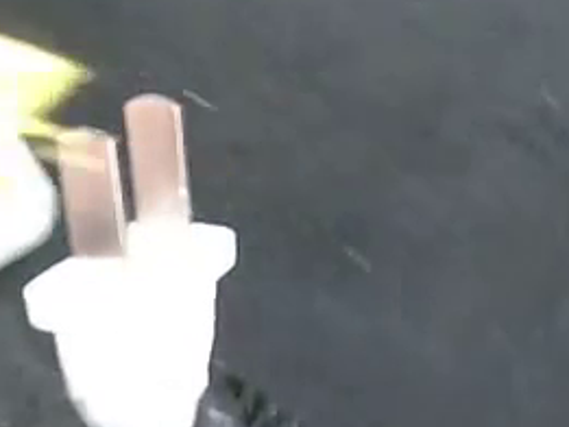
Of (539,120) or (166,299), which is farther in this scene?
(539,120)

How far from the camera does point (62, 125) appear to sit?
0.144m

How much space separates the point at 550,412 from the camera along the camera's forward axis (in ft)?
0.556

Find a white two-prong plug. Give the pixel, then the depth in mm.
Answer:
(131, 316), 98 mm

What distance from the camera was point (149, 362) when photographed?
0.334 feet

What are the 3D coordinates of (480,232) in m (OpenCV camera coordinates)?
(0.031, 0.003, 0.160)

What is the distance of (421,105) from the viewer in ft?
0.502

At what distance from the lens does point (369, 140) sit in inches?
6.02

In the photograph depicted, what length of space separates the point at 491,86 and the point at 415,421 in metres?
0.056

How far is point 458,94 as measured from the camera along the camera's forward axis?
0.505ft

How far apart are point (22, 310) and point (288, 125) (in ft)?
0.163

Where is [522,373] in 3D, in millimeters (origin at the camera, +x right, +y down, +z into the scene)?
(39, 27, 167)

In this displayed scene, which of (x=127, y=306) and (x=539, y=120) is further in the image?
(x=539, y=120)

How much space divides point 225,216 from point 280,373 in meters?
0.028

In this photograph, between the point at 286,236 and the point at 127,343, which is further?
the point at 286,236

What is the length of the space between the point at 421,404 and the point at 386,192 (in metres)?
0.037

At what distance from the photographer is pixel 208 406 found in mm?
113

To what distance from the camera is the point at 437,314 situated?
16.2 centimetres
